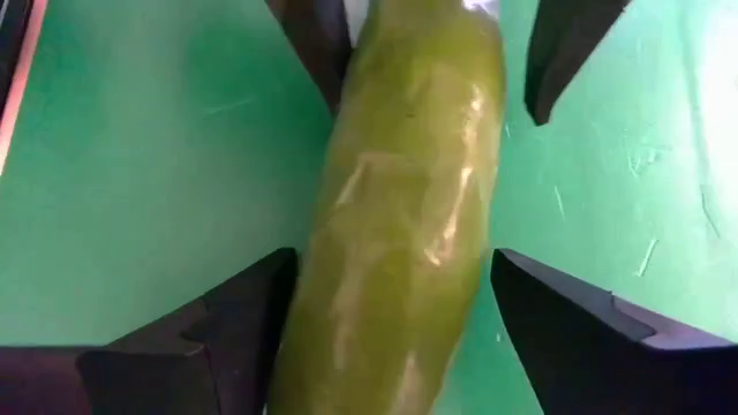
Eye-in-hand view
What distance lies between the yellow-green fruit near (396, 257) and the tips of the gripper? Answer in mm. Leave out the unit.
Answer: 31
